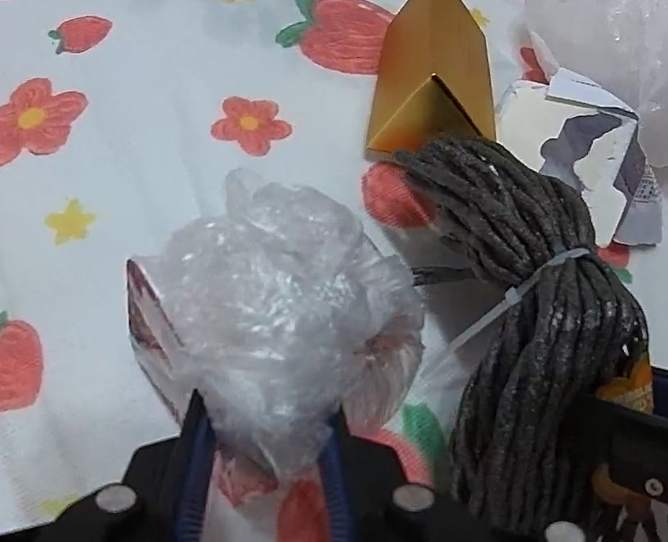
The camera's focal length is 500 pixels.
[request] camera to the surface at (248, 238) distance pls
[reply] ~0.113 m.
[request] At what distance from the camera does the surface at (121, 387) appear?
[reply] ~0.149 m.
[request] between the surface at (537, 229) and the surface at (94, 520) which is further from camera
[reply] The surface at (537, 229).
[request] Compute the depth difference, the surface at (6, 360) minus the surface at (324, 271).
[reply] ~0.030 m.
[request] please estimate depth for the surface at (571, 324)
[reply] ~0.114 m.
